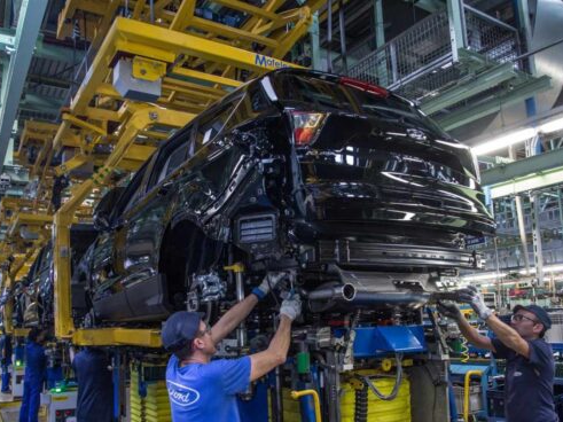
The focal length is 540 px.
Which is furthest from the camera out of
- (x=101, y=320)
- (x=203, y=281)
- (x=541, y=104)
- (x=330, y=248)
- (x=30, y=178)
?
(x=30, y=178)

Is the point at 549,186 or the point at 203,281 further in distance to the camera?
the point at 549,186

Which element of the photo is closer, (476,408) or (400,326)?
(400,326)

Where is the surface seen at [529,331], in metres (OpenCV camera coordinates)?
(1.65, 0.80, 3.64)

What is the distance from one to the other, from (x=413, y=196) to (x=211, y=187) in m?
1.04

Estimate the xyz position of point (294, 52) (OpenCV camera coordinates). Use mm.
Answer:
(159, -2014, 6862)

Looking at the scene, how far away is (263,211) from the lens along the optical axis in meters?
2.62

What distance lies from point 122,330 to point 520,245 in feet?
48.5

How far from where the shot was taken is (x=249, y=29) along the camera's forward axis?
424 centimetres

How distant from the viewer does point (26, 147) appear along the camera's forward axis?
23.2 feet

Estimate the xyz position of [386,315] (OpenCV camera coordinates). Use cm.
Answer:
(62, 62, 319)

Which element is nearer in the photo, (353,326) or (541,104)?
(353,326)

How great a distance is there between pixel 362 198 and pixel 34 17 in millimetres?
2405

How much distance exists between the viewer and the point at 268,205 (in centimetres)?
261

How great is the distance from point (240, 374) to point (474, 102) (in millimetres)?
5180

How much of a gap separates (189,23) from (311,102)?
1333mm

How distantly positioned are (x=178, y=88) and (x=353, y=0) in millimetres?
3704

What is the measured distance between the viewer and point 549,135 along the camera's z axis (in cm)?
797

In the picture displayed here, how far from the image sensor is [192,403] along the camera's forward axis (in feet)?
7.54

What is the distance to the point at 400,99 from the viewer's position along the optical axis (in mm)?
3319

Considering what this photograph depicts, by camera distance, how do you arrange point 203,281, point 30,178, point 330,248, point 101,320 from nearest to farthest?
point 330,248 < point 203,281 < point 101,320 < point 30,178

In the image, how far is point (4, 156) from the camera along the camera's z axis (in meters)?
6.24

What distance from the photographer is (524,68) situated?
5.33 metres
